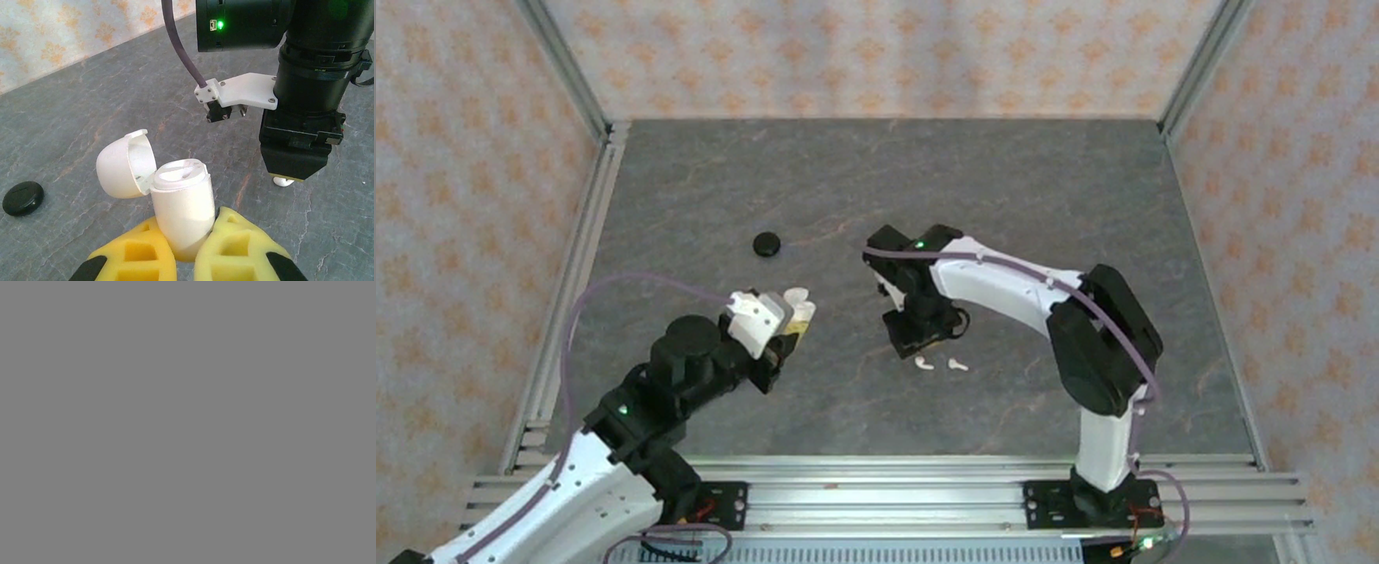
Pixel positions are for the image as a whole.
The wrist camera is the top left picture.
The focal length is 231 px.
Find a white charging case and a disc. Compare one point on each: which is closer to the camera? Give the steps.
White charging case: at (182, 205), depth ~ 6.9 cm
Disc: at (23, 197), depth ~ 30.5 cm
Depths: 6.9 < 30.5
Answer: white charging case
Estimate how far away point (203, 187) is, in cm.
7.2
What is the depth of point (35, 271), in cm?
26.0
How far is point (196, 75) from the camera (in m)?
0.205
